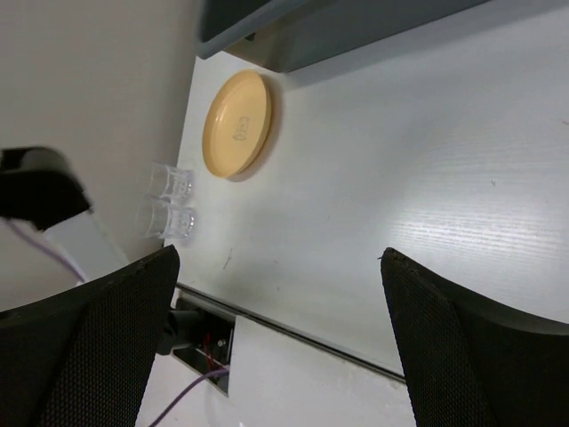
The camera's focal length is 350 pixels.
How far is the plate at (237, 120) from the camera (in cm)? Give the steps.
True size ≈ 19.4 cm
Edge pixels: (224, 177), (250, 70)
Size in the image = √((250 - 224)² + (177 - 70)²) = 110 px
Distance from the camera = focal length · true size / size in the image = 350 · 19.4 / 110 = 61.7 cm
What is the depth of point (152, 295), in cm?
12.3
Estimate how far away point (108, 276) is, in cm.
10.9
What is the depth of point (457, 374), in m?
0.080
